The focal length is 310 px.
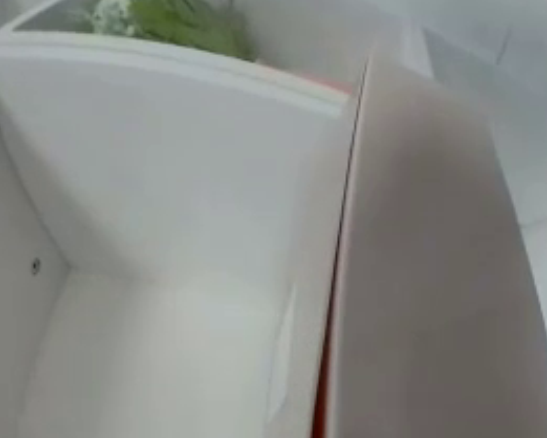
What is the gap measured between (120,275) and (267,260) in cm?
17.1

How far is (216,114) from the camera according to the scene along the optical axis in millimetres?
199

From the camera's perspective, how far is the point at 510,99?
1.274 feet

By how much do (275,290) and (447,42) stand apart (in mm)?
385

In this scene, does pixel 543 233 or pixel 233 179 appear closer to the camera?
pixel 233 179

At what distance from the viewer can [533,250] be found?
49.5 centimetres

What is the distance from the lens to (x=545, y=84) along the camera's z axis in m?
0.565

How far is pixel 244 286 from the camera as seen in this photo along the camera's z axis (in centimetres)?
32.8

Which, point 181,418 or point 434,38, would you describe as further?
point 434,38

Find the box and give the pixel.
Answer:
(430,407)

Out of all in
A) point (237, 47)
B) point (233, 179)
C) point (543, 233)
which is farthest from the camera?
point (543, 233)

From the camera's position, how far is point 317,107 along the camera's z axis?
7.32 inches

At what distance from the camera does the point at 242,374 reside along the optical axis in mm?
303

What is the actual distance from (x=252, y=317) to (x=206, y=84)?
23.3 centimetres

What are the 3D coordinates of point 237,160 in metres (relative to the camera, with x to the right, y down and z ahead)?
(-0.023, -0.037, 0.220)

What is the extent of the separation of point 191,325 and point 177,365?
43mm

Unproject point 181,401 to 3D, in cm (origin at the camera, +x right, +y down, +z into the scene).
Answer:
(-9.8, 16.2, 28.3)

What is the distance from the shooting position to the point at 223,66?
19.6 centimetres
